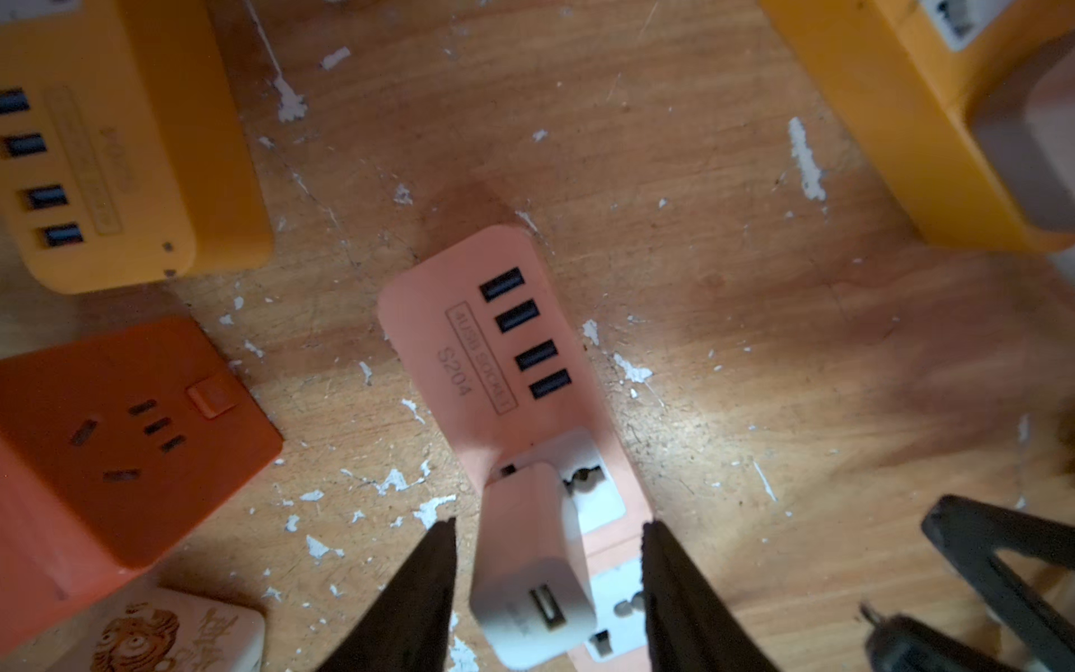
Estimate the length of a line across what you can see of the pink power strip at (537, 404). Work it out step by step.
True size: about 4.7 cm
Edge pixels: (454, 451), (594, 374)
Apparent size = sqrt((594 - 454)^2 + (451 - 374)^2) = 160 px
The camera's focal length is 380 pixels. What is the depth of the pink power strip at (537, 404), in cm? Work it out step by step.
Distance from the camera = focal length * true size / apparent size = 380 * 4.7 / 160 = 11.2 cm
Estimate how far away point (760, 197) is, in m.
0.130
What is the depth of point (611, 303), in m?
0.138
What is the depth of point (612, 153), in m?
0.126
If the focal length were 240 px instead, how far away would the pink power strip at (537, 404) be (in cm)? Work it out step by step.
Distance from the camera = focal length * true size / apparent size = 240 * 4.7 / 160 = 7.0 cm
